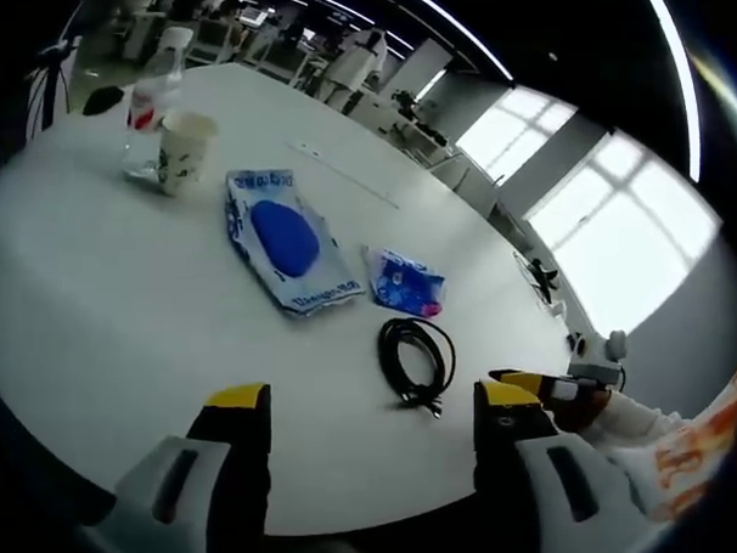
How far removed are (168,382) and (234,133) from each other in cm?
42.0

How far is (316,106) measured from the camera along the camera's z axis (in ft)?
2.53

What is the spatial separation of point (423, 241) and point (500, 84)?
523.1cm

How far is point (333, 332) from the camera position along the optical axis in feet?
0.85

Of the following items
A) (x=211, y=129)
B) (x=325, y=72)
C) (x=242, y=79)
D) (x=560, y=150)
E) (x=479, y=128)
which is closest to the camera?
(x=211, y=129)

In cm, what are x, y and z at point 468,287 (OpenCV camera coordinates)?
(22.7, 2.5, 55.1)

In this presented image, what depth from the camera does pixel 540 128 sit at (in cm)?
254.6

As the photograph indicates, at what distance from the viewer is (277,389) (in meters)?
0.19

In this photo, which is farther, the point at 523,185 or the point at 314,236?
the point at 523,185

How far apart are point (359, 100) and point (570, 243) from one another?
9.276 ft

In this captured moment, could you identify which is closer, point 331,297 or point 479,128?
point 331,297

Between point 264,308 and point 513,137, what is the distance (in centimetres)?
409.6

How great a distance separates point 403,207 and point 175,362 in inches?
21.93

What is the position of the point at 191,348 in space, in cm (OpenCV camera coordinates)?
(-13.7, 5.6, 15.9)

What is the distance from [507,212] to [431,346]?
2880 millimetres

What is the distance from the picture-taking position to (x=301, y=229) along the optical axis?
0.999 ft

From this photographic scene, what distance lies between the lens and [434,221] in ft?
2.23

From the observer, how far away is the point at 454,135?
164.67 inches

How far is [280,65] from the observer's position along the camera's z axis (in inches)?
67.68

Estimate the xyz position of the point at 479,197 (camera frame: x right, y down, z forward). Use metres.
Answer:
(0.725, -0.515, 1.507)

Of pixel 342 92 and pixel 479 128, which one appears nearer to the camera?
pixel 342 92

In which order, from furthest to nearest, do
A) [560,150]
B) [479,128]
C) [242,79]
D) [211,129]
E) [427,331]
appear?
[479,128]
[560,150]
[242,79]
[427,331]
[211,129]

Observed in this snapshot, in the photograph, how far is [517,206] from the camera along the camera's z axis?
8.444 ft
